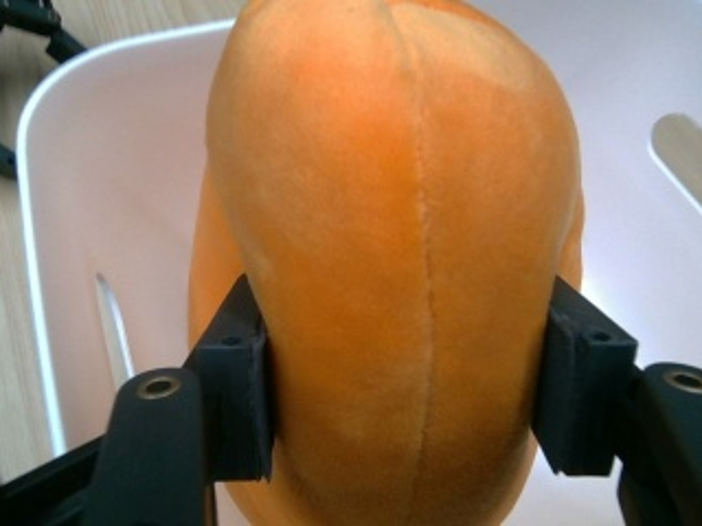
Work out how far the bin seen at (88, 165) is from the camera's viewpoint. Roughly is fine.
It's 0.15 m away.
Okay, the soft orange plush seen at (395, 220) versus the point at (689, 23): which one's closer to the camera?
The soft orange plush seen at (395, 220) is closest.
Estimate the real-world distance between the soft orange plush seen at (395, 220) and the point at (213, 426). Roughly is fine.
Straight line: 0.04 m.
Give the depth of the point at (455, 202) relative to the camera. Roughly is fine.
Estimated at 0.07 m.
